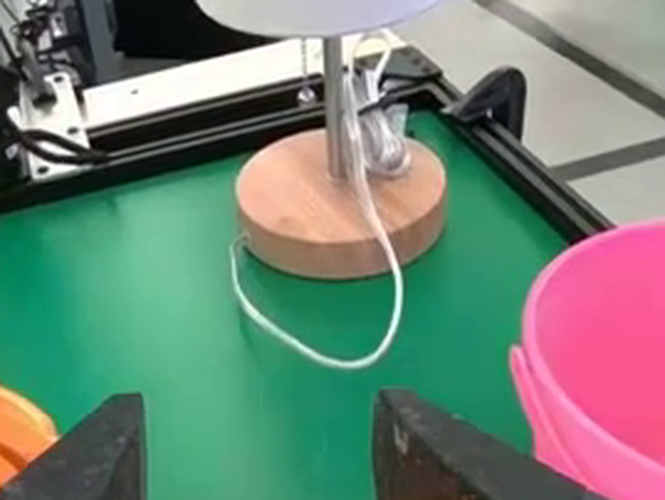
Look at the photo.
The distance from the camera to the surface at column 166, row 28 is 229 cm.
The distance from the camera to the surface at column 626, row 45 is 268 cm.
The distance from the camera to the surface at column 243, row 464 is 41 cm.
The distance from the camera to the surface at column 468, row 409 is 43 cm.
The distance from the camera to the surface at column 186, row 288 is 52 cm.
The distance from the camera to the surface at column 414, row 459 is 9 cm.
